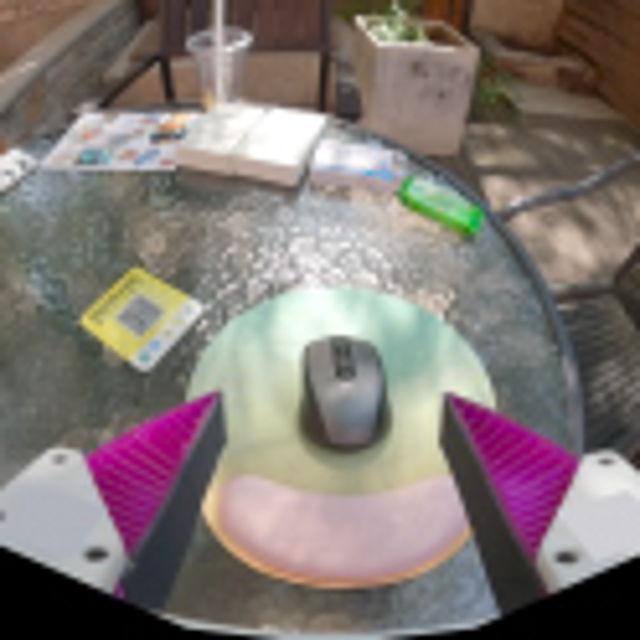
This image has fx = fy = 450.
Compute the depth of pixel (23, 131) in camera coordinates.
Approx. 56.7 inches.

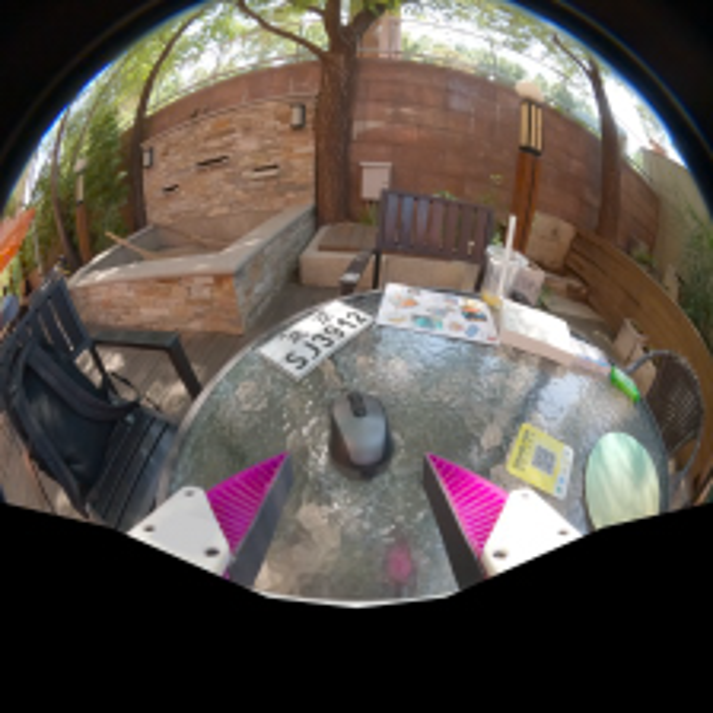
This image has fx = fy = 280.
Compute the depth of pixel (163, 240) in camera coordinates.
Approx. 121.1 inches.

